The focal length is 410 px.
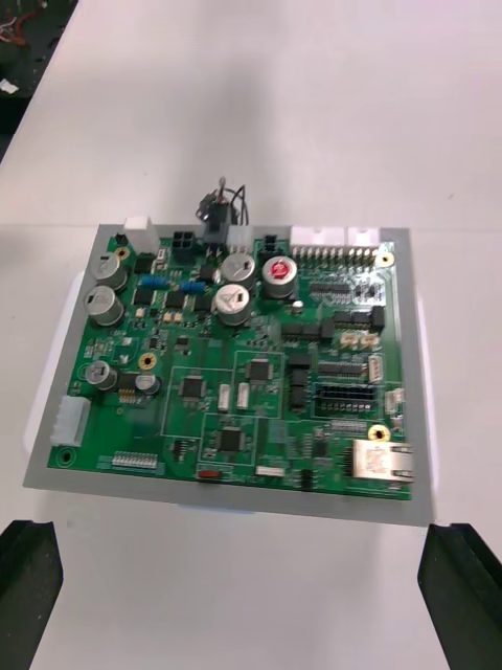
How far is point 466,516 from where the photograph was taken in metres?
0.303

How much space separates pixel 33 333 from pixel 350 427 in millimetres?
338

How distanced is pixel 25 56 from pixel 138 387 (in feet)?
6.767

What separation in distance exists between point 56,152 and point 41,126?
6.5 centimetres

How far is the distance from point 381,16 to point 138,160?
0.423m

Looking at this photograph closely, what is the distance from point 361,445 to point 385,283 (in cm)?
9.3

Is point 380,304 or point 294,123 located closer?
point 380,304

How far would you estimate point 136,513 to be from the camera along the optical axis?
32.7cm

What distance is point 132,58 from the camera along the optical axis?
0.602 meters

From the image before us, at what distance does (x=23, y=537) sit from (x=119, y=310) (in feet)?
0.510

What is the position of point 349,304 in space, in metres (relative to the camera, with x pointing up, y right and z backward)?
(0.017, 0.056, -0.221)

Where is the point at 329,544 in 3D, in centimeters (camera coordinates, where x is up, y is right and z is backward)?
(-15.6, 6.3, -30.5)

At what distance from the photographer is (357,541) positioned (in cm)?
30.4

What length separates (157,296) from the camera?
234mm

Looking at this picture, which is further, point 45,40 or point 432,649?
point 45,40

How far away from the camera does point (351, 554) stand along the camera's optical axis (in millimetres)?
301

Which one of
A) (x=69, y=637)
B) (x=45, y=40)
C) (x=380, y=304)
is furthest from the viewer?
(x=45, y=40)

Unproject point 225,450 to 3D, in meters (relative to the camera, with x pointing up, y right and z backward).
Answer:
(-0.054, -0.009, -0.194)

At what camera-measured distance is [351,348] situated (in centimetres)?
20.8

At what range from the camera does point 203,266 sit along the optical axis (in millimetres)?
236

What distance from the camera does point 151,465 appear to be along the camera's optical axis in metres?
0.194

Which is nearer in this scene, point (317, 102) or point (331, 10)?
point (317, 102)

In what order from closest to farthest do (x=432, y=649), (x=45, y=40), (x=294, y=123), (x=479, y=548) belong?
(x=479, y=548)
(x=432, y=649)
(x=294, y=123)
(x=45, y=40)
